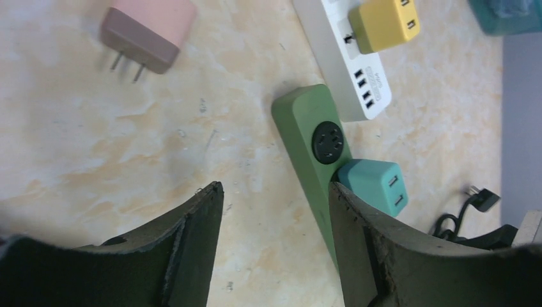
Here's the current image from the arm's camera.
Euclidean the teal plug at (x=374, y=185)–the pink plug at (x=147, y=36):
18.3 centimeters.
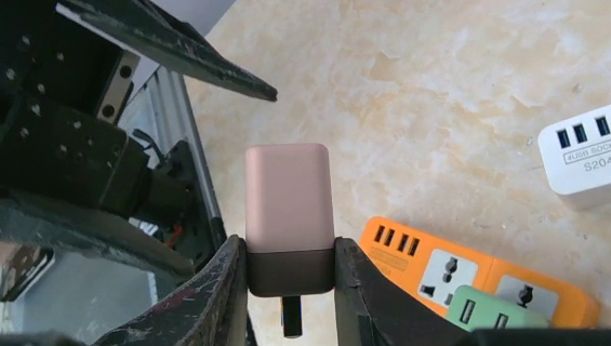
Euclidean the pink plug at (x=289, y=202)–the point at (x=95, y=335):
58.7 centimeters.
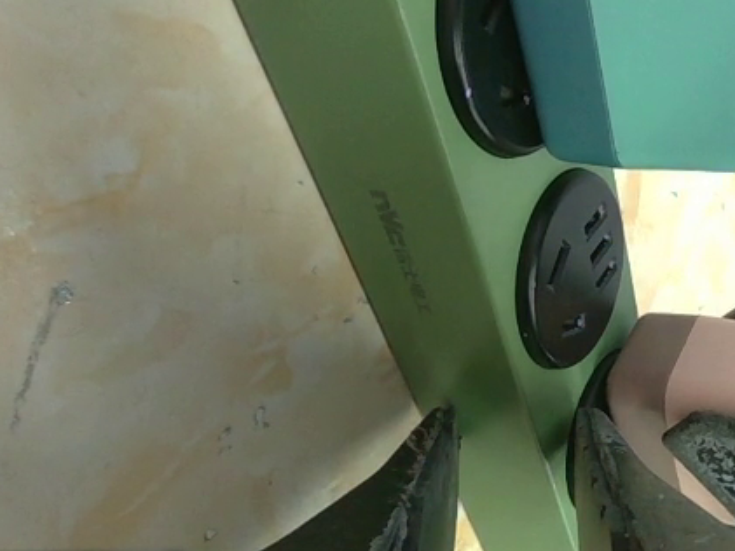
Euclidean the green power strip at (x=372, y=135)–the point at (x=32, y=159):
4.2 centimeters.
